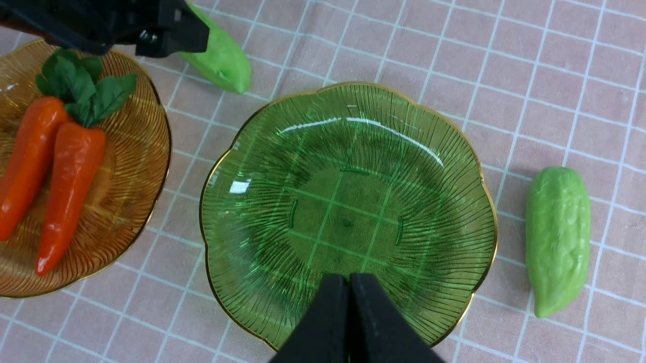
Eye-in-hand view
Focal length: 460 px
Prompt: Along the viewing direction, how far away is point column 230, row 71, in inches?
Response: Somewhere near 17.0 in.

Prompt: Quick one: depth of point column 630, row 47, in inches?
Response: Estimated at 17.9 in.

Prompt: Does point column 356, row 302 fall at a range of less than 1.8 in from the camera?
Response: No

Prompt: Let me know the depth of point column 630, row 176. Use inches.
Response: Estimated at 16.6 in.

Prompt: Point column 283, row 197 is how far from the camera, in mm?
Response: Looks like 432 mm.

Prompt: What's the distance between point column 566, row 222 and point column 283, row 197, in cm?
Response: I'd say 24.3 cm.

